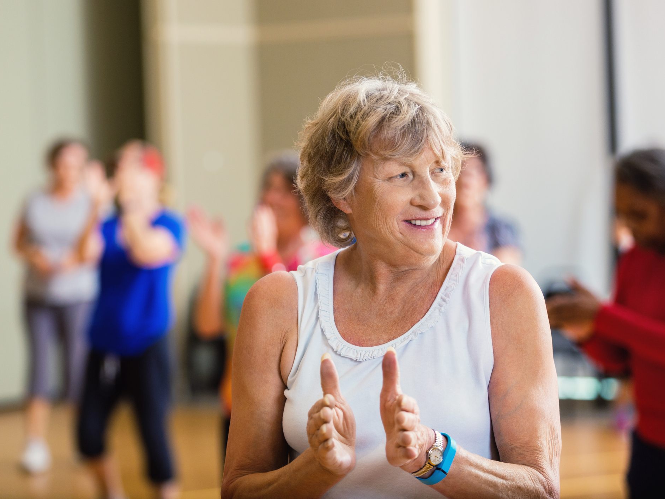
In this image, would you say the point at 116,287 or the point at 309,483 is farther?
the point at 116,287

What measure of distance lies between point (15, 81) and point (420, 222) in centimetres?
921

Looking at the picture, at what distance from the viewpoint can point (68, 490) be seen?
7047 millimetres

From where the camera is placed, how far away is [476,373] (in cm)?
262

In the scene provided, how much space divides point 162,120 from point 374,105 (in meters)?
8.60

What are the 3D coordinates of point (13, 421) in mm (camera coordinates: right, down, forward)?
(-2267, 1224, 10304)

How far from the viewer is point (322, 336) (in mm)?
2820

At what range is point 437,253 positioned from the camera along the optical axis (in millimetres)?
2766

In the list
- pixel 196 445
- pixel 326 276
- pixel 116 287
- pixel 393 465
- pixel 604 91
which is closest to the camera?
pixel 393 465

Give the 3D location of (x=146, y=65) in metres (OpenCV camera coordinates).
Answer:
(-1.45, -1.44, 11.34)

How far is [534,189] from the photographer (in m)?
10.7

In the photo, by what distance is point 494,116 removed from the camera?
1091 cm

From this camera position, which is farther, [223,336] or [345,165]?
[223,336]

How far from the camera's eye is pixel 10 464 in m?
7.98

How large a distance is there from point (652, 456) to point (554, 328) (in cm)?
52

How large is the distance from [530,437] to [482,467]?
0.44 feet

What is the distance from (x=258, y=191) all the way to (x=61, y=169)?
2644 mm

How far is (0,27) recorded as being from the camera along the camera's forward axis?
11.4m

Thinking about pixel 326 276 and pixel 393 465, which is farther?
pixel 326 276

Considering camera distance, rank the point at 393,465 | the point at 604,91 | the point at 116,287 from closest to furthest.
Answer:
the point at 393,465, the point at 116,287, the point at 604,91

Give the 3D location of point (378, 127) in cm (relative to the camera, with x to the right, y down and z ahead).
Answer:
(9, -23, 270)

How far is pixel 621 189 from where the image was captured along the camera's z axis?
4.27 meters

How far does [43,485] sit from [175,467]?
1.46 meters
